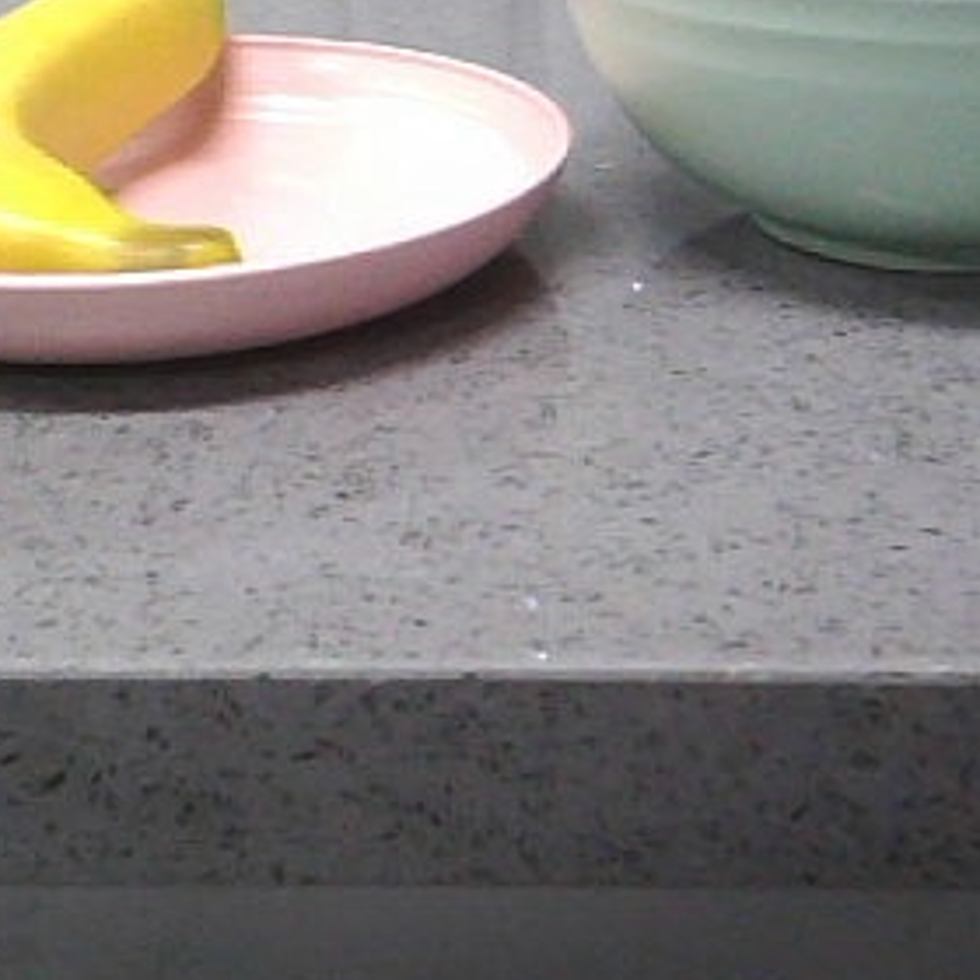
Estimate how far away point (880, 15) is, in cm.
32.5
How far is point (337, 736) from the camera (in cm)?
25.6
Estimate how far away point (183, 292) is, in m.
0.316
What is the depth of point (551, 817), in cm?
26.1
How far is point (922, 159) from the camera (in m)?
0.342
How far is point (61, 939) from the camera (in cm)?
29.5
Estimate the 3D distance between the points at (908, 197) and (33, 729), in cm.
19.9
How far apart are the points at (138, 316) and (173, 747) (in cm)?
9.2
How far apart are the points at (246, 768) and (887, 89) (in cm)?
17.7
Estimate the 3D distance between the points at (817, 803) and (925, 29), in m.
0.149
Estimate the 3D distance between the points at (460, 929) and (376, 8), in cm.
62.9
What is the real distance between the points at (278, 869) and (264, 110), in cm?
27.6
